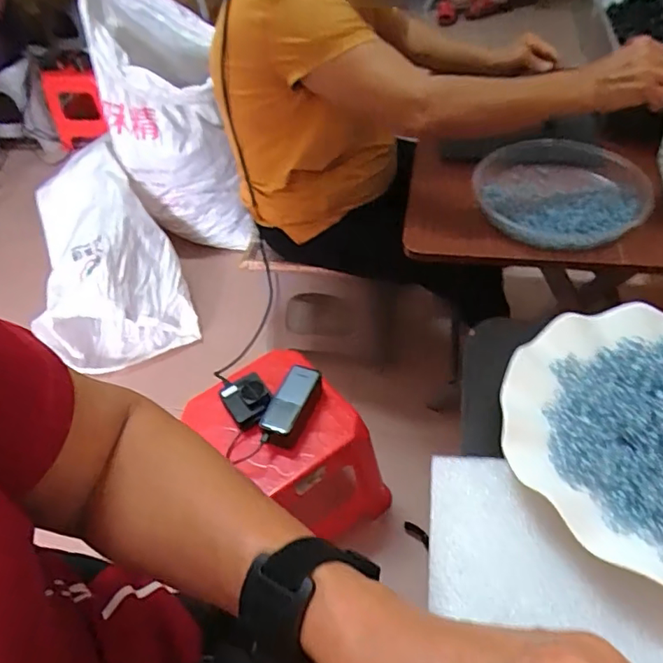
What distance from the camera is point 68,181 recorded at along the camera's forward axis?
1.57m

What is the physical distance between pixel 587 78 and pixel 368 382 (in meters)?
0.72

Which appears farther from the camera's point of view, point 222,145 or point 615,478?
point 222,145

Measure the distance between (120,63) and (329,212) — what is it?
2.631 feet

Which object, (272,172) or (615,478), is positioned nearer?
(615,478)

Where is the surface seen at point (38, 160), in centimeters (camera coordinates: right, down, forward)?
(-119.4, -69.7, 222.8)

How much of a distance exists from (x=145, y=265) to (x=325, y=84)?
80.4 centimetres

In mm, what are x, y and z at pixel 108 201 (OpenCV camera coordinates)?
(-607, -354, 1483)

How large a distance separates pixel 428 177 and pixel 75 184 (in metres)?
1.15

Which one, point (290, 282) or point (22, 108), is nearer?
point (290, 282)

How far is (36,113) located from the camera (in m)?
2.20

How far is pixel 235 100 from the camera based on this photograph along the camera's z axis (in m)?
0.92

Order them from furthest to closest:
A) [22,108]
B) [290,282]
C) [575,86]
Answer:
[22,108] → [290,282] → [575,86]

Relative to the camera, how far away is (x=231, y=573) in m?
0.26

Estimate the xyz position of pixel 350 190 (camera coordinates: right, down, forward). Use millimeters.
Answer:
(34, -253, 979)

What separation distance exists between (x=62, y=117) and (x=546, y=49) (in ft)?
6.33

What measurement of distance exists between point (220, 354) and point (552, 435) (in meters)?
1.36

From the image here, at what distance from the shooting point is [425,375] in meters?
1.18

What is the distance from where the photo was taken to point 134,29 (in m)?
1.48

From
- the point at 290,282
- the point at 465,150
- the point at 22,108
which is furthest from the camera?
the point at 22,108

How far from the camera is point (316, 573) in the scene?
0.786ft

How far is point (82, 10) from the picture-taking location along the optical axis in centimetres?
135.3

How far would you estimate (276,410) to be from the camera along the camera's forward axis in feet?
2.79
